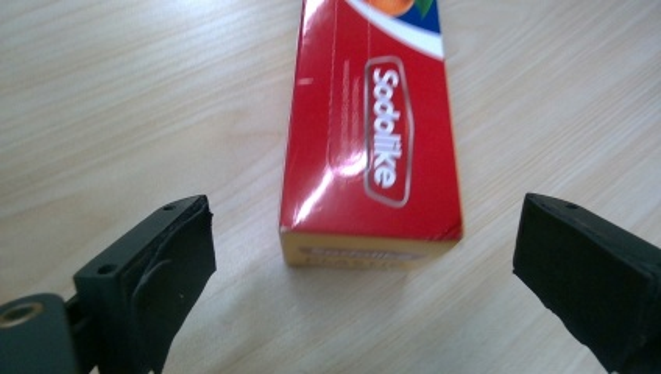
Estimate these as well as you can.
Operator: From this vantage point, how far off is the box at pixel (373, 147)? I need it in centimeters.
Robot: 11.2 cm
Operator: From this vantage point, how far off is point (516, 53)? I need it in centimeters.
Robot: 19.7 cm
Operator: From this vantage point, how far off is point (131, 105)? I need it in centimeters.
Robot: 15.8 cm
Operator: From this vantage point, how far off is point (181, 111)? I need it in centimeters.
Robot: 16.0 cm
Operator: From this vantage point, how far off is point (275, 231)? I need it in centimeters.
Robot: 14.3 cm
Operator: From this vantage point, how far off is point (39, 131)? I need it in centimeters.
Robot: 14.9 cm
